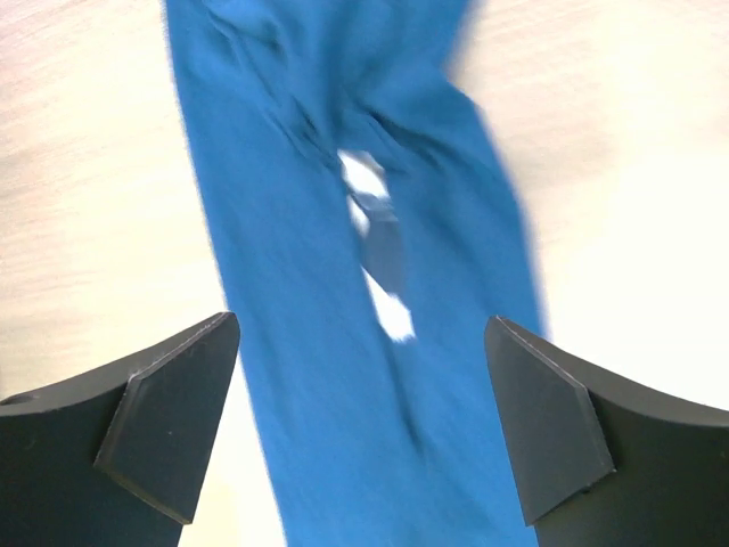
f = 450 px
Is pixel 492,407 in front of pixel 46,313, as seen from the camera? Yes or no?
=> yes
Give the depth of pixel 505,303 relative to the camera. Give it in centimetres. Reply in plain English.
=> The photo places pixel 505,303 at a depth of 28.0 cm.
Depth of pixel 575,284 from the viewer in centimetres? Reply in plain English.
=> From where the picture was taken, pixel 575,284 is about 26.9 cm away.
How far is pixel 46,313 from pixel 505,303 in centimetres? Reply in plain English.
=> Pixel 505,303 lies at a distance from pixel 46,313 of about 39.4 cm.
What's the spatial distance between pixel 44,325 and pixel 322,386 in centimetres? Reply in plain English.
=> The 3D distance between pixel 44,325 and pixel 322,386 comes to 27.2 cm.
